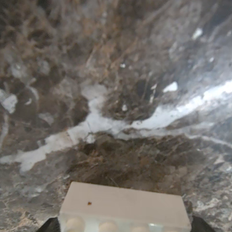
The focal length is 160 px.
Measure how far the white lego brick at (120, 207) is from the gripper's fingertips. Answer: 2.1 centimeters
